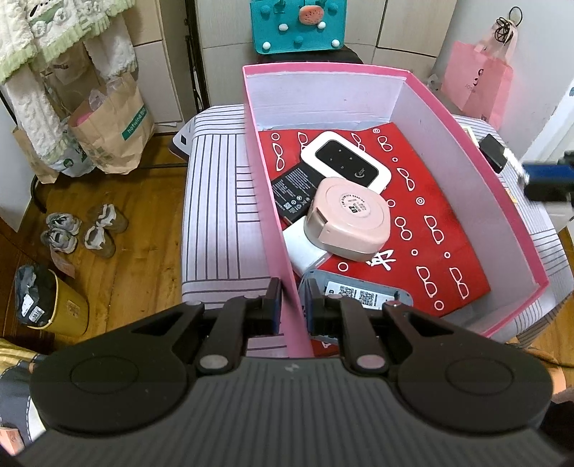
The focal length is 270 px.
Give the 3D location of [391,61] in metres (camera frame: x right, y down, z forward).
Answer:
(0.463, -0.724, 0.994)

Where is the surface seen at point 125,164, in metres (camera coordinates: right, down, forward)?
(-0.654, -0.227, 0.909)

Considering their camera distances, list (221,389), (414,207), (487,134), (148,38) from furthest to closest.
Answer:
(148,38), (487,134), (414,207), (221,389)

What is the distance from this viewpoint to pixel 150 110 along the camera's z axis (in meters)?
1.11

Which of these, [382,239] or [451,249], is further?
[451,249]

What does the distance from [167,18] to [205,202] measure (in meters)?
1.04

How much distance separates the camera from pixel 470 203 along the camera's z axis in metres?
0.23

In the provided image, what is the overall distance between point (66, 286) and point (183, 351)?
0.98 metres

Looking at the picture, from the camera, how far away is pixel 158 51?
866 millimetres

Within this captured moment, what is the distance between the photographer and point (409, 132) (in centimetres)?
30.8

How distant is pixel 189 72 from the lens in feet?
3.58

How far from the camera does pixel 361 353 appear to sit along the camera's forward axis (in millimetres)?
62

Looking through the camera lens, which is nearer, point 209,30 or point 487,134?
point 487,134

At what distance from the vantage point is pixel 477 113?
742 millimetres

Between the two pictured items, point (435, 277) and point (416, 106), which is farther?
point (416, 106)

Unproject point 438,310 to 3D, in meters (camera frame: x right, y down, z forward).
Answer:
(0.136, 0.081, 0.208)

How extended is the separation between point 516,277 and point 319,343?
18.7 centimetres

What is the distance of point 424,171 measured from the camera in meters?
0.29

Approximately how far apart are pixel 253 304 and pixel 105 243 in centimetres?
109.2

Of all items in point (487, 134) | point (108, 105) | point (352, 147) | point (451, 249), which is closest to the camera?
point (451, 249)

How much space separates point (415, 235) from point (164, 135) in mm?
1356

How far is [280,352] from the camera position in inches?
7.86

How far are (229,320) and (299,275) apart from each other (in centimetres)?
14.7
